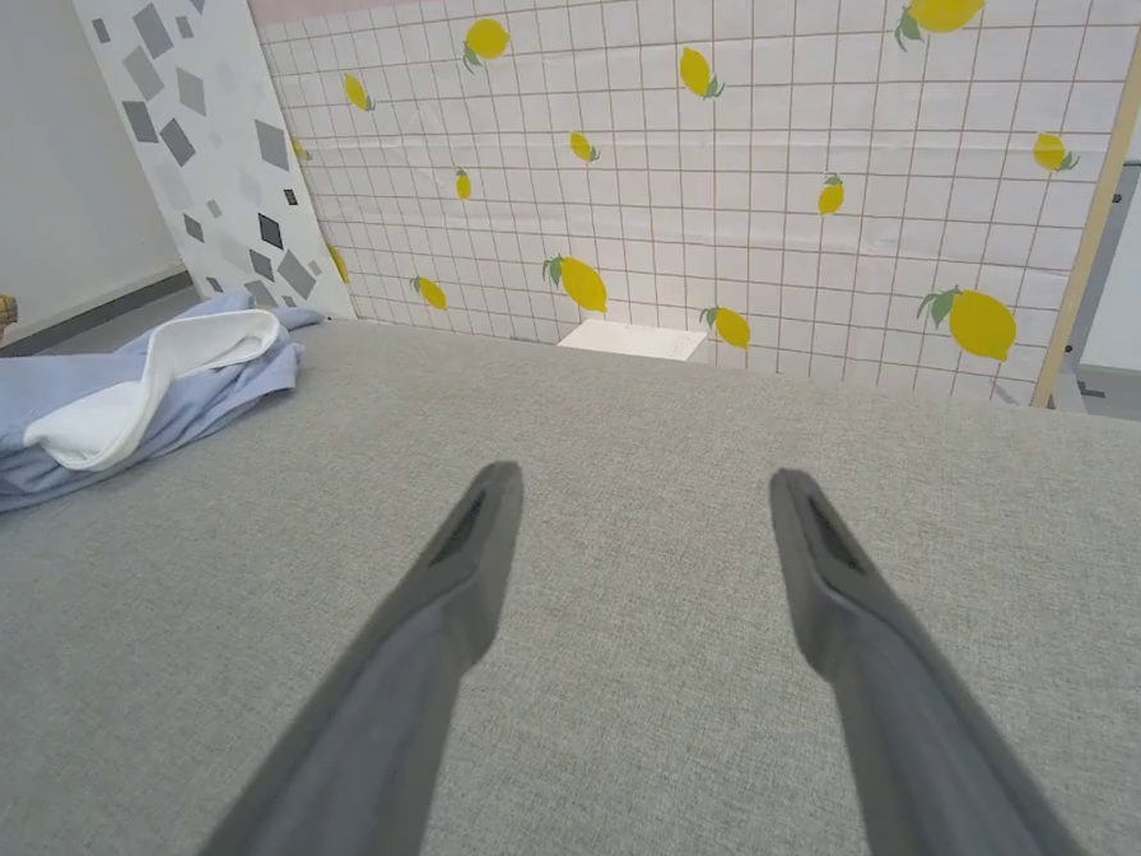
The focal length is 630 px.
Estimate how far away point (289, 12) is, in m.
1.00
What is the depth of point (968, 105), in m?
0.69
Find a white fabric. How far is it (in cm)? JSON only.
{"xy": [93, 429], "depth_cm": 35.6}
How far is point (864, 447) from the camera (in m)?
0.34
